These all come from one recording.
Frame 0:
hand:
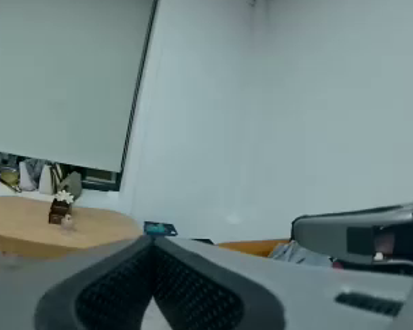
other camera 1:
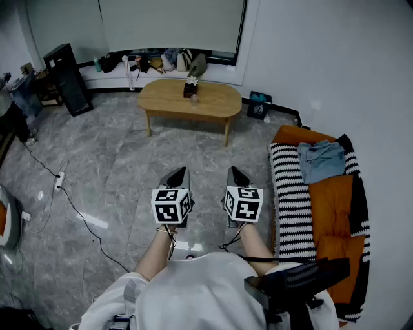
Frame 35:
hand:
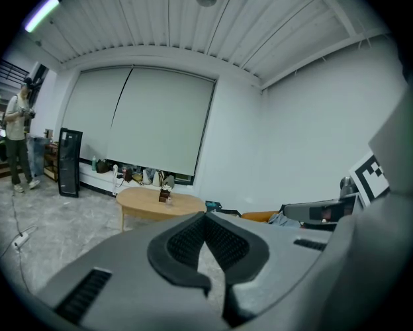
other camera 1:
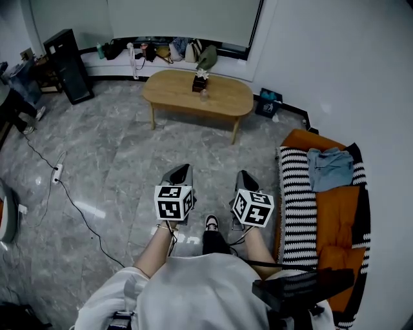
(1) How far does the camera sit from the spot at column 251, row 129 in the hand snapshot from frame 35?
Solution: 6.0 feet
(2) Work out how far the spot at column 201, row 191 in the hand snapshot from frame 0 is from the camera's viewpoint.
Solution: 6.6 feet
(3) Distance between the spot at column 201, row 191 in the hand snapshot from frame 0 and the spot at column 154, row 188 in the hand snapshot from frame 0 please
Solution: 1.6 feet
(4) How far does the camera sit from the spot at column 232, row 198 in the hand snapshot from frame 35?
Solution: 6.2 feet
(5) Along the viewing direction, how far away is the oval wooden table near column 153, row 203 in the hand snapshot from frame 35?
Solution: 3.0 feet
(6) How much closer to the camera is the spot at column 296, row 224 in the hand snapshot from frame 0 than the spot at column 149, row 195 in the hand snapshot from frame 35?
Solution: 2.9 feet
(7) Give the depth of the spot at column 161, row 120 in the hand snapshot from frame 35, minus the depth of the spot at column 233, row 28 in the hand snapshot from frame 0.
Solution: -1.1 feet
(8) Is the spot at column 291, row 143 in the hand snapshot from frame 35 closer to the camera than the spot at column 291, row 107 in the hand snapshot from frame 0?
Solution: yes
